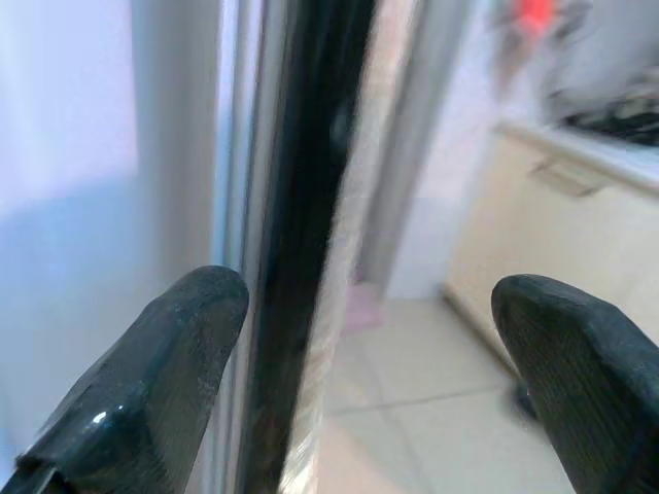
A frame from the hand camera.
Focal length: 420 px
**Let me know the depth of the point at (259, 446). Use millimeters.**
128 millimeters

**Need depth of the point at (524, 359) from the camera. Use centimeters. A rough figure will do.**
9 centimeters

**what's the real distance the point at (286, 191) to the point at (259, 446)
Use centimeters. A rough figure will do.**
8 centimeters

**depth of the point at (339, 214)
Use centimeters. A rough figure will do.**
10 centimeters

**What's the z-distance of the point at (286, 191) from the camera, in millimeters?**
93 millimeters

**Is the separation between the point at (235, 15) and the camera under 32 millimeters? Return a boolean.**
false

